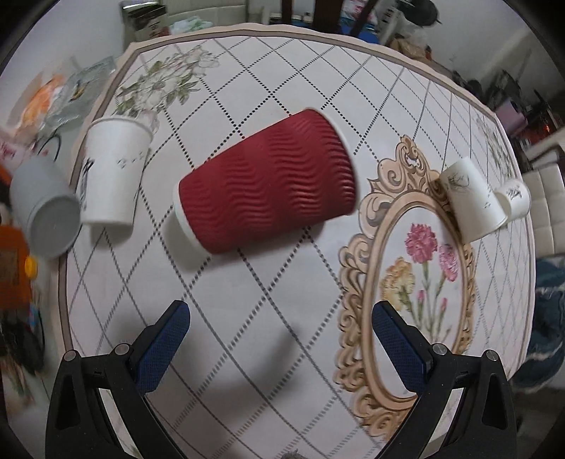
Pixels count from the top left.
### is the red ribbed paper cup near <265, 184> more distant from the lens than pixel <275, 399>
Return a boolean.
false

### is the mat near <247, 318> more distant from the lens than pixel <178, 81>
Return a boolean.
false

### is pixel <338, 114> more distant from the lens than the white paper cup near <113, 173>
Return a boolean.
true

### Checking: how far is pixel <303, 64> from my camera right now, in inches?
I'd say 8.7in.

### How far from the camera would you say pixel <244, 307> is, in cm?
Looks like 17.4cm.

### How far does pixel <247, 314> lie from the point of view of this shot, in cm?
Approximately 17.3cm.

